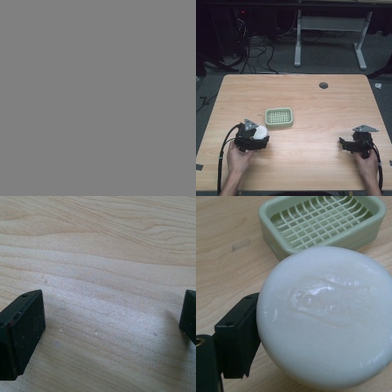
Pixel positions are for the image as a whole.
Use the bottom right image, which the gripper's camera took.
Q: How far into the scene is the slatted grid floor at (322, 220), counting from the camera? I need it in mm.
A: 191 mm
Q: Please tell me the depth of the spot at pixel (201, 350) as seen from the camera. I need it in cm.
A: 6.3 cm
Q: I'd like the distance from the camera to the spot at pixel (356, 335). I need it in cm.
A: 6.5 cm
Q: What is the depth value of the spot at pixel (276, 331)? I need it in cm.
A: 7.0 cm
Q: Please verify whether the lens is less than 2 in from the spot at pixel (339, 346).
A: no
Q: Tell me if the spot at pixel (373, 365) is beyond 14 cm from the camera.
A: no
